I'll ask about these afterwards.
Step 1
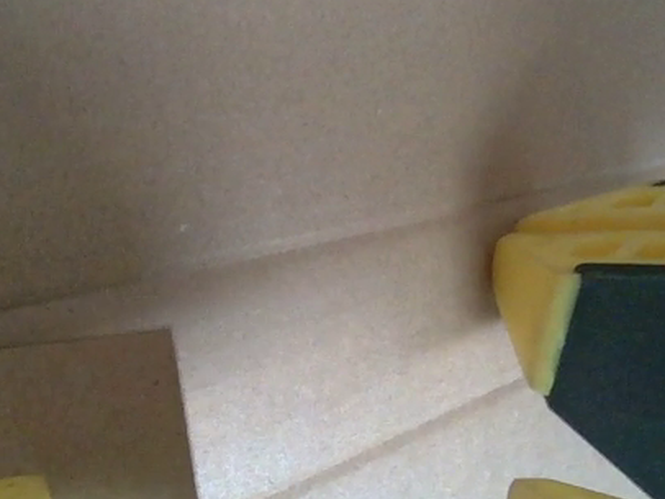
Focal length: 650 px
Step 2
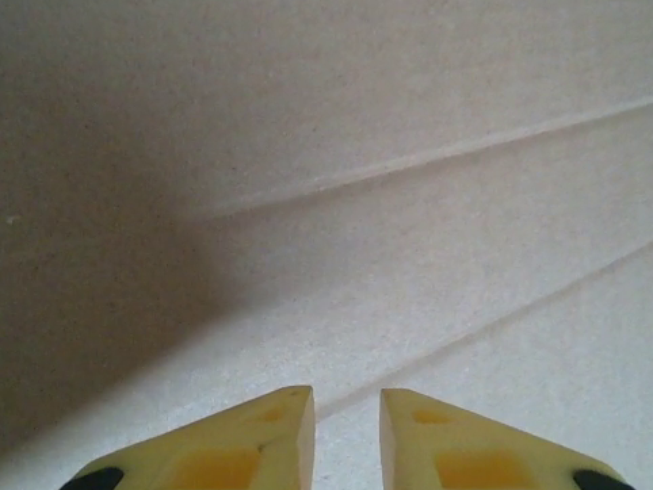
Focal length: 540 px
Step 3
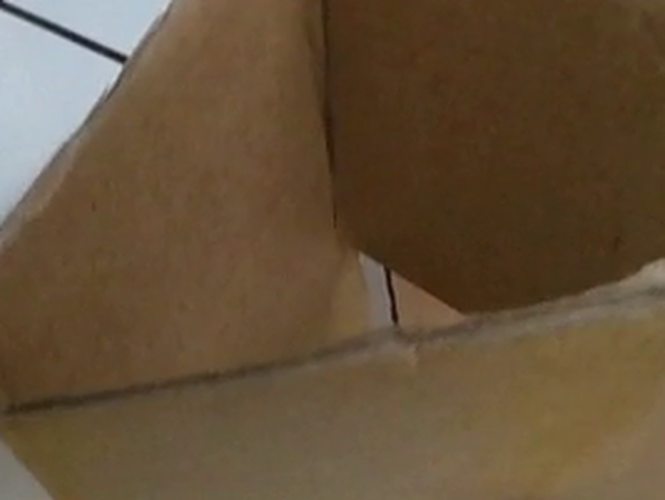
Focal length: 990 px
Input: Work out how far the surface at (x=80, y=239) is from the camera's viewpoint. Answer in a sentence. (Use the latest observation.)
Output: Its depth is about 0.093 metres.
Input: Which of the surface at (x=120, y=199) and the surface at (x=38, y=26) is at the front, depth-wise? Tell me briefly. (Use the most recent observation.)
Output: Should be the surface at (x=120, y=199).
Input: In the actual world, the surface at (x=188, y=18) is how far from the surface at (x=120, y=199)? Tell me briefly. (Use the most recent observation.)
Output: Around 0.019 metres.
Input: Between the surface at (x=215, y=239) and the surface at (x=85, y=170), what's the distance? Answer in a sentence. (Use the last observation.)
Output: It's about 0.027 metres.
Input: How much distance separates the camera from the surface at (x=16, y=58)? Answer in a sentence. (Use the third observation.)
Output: The surface at (x=16, y=58) sits about 0.321 metres away.
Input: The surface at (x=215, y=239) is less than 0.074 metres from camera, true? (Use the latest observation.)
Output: No
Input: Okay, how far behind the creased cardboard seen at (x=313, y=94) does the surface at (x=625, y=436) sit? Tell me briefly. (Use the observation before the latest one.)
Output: by 0.095 metres
